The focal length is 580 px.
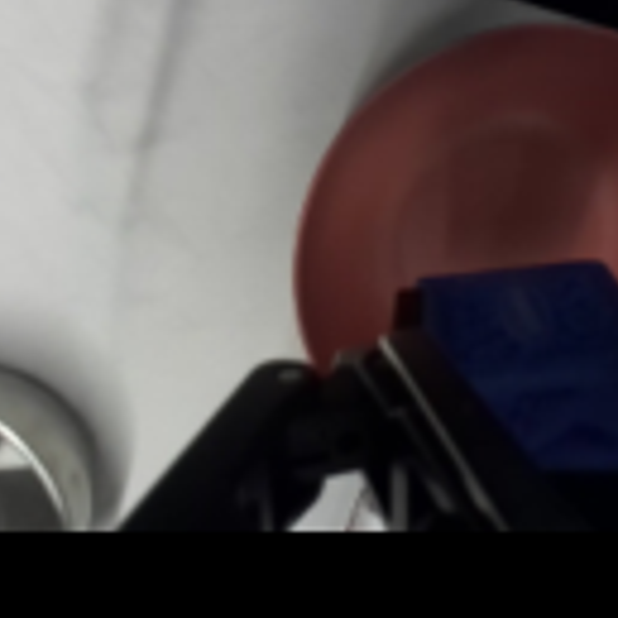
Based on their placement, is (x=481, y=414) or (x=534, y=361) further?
(x=534, y=361)

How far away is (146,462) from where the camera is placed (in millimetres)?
302

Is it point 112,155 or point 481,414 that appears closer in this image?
point 481,414

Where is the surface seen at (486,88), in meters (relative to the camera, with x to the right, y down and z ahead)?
(0.070, -0.088, 0.217)

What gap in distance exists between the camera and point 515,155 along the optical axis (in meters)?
0.240

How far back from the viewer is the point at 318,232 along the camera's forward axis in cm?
21.7

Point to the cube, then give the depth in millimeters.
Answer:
(558, 366), 118 millimeters

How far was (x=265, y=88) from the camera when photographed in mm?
247

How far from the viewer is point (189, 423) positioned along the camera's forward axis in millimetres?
295

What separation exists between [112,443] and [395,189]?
0.591ft

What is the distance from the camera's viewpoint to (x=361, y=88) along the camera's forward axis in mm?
242

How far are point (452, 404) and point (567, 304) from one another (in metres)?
0.064

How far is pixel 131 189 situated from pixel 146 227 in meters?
0.018

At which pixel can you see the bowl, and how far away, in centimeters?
(529, 174), 24.2 centimeters

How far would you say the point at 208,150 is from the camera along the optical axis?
0.257 meters

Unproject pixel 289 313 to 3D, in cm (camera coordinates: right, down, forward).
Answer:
(-0.8, 0.2, 27.5)

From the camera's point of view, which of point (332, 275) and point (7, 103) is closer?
point (332, 275)

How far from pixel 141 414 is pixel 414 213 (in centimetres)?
16.0

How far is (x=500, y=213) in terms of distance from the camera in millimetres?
248
